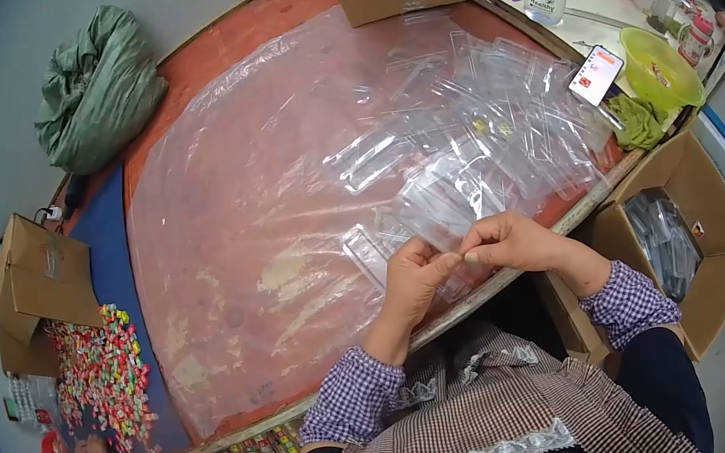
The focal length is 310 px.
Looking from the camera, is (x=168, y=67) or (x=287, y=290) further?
(x=168, y=67)

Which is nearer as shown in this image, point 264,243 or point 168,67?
point 264,243

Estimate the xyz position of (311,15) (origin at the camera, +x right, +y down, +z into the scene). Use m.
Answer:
(-0.160, -0.576, 0.686)

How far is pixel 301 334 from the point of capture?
436mm

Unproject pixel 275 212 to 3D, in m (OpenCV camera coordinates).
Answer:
(-0.151, -0.023, 0.512)

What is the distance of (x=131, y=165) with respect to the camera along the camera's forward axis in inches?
26.53

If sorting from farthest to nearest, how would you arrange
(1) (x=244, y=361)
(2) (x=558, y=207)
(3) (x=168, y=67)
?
(3) (x=168, y=67) → (1) (x=244, y=361) → (2) (x=558, y=207)

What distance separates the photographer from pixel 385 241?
1.440 feet

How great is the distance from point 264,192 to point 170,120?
0.45 m

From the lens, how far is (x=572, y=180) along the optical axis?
0.39 m

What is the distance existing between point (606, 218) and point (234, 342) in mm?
637

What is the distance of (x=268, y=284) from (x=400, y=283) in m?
0.25

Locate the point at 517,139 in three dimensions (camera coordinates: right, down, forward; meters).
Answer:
(0.241, -0.138, 0.420)

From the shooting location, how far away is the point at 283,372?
423 mm

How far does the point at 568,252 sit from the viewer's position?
10.47 inches

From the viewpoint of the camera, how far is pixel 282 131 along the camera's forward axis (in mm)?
564

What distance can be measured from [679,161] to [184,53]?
1481 mm

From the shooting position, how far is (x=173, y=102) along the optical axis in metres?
0.71

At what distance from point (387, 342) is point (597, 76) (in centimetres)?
62.8

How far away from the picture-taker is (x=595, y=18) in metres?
0.47

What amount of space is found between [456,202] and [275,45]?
0.60 meters

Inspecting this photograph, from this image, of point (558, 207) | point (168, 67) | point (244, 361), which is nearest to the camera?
point (558, 207)
